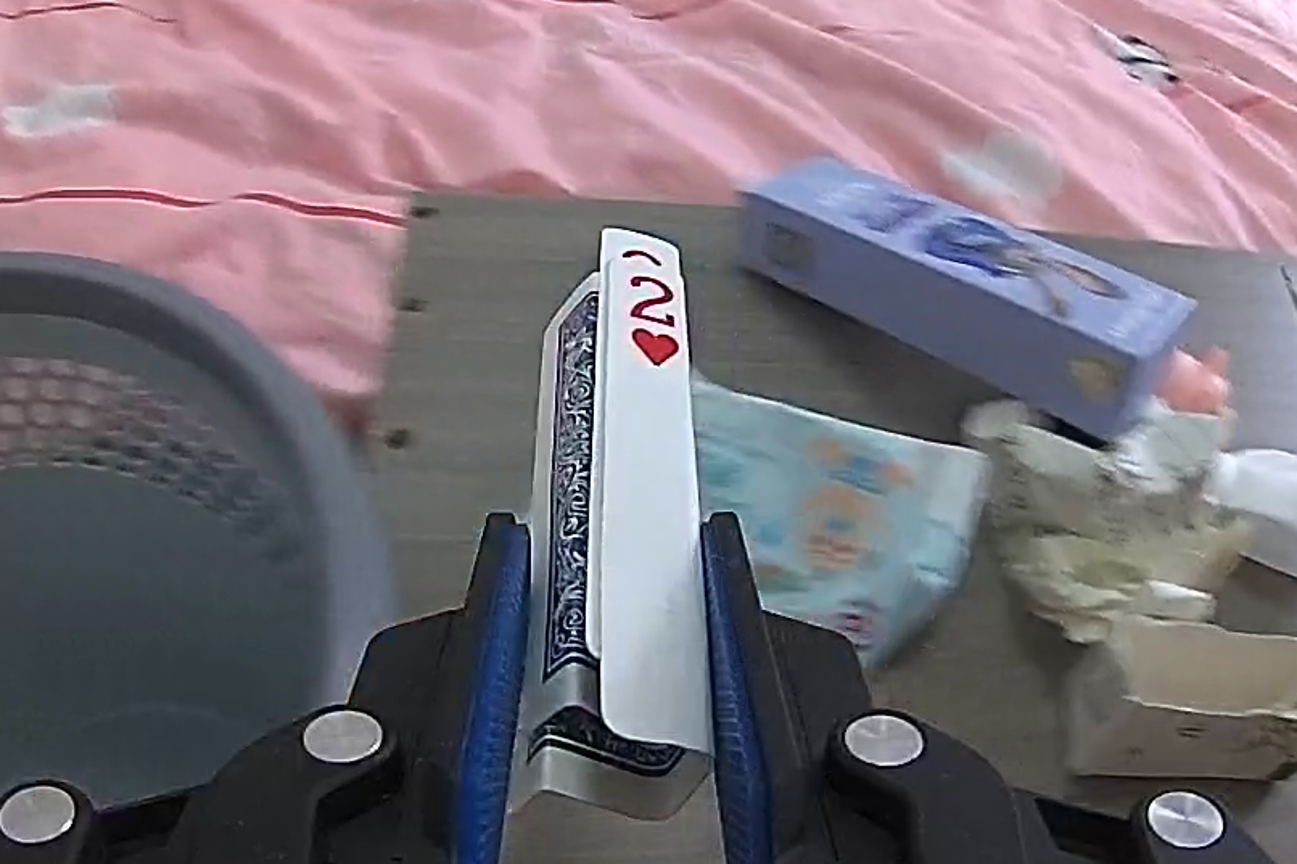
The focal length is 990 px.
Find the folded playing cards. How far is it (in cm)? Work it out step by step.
Position in the image: (628, 483)
Endpoints: (530, 518), (700, 527)
Span in the image = √((700 - 530)² + (527 - 518)²) = 170 px
True span ≈ 2.1 cm
Depth = focal length · true span / span in the image = 990 · 2.1 / 170 = 12.2 cm
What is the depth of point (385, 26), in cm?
60.7
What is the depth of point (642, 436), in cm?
12.5
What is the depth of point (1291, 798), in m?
0.215
